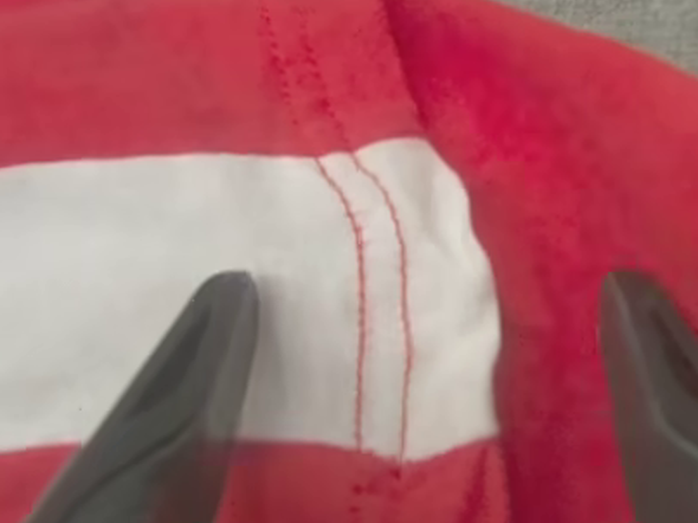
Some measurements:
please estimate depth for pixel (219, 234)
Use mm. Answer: Somewhere near 114 mm.
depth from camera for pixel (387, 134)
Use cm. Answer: Roughly 11.8 cm.
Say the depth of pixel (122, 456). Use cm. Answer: It's roughly 8.3 cm from the lens.
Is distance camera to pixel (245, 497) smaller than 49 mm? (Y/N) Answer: N
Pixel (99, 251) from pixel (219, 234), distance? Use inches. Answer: Somewhere around 0.6 in.
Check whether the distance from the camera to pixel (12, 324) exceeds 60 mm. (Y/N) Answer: Y
